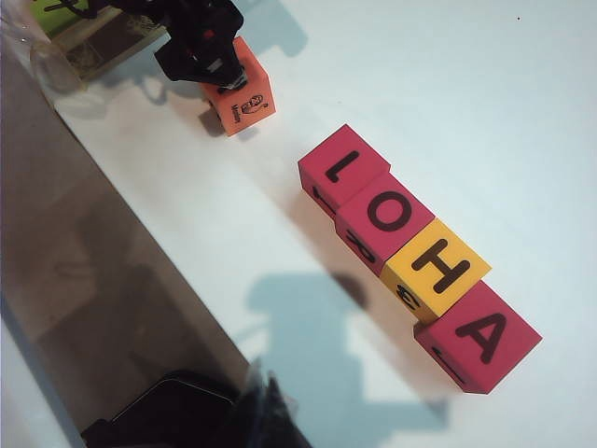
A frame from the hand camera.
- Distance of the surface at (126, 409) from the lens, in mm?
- 938 millimeters.
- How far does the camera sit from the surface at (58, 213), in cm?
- 121.6 centimeters.
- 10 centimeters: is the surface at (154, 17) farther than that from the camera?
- Yes.
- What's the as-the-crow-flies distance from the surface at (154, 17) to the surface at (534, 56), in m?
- 0.323 meters.
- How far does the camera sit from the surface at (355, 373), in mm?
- 306 millimeters.
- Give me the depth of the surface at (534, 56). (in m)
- 0.384 meters.
